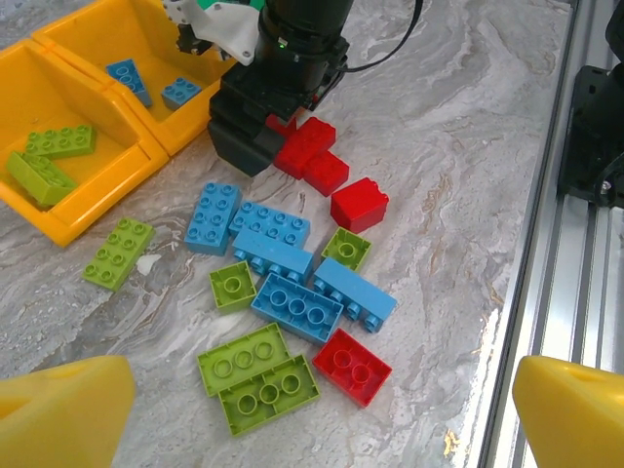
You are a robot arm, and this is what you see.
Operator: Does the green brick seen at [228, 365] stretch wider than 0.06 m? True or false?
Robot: false
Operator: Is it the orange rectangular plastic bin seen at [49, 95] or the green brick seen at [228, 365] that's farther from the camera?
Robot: orange rectangular plastic bin
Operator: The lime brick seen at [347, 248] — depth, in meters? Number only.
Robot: 0.319
